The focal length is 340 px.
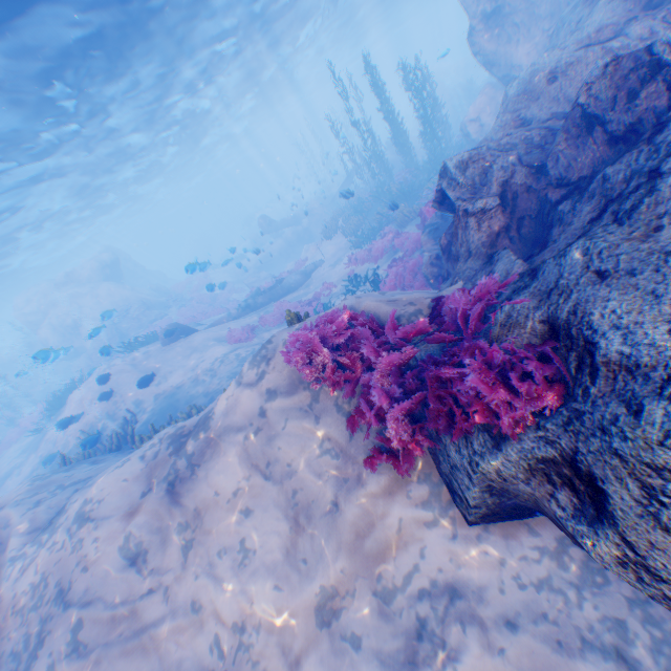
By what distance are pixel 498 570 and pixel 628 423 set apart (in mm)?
2297

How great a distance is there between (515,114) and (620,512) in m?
8.82

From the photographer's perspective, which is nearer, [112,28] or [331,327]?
[331,327]

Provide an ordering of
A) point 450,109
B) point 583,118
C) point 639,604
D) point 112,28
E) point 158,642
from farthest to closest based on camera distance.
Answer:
point 450,109 > point 112,28 > point 583,118 > point 158,642 > point 639,604

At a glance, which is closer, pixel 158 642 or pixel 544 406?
pixel 544 406

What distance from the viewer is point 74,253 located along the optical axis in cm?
4925

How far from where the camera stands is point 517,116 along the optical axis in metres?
7.95

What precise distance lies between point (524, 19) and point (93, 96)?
1972cm

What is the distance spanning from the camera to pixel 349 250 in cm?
2097

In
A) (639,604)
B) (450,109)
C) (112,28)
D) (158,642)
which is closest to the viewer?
(639,604)

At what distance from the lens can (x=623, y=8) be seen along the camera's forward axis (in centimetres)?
768

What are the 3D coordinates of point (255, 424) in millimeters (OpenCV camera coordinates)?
(-1296, 1432, 5422)

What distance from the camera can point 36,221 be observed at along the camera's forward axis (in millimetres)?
26219

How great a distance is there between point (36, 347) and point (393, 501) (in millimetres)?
40755

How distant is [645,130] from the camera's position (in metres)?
4.75

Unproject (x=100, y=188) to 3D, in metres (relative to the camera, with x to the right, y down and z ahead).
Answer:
(-20.28, -12.69, 28.91)

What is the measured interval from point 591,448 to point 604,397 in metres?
0.45

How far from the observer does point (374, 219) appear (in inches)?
795

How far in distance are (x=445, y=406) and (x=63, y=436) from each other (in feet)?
57.3

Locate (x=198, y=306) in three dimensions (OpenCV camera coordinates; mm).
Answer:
(-10871, -2291, 26656)

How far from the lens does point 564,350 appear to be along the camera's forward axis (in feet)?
11.0

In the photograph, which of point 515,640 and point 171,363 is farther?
point 171,363

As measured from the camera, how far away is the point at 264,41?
2286 cm
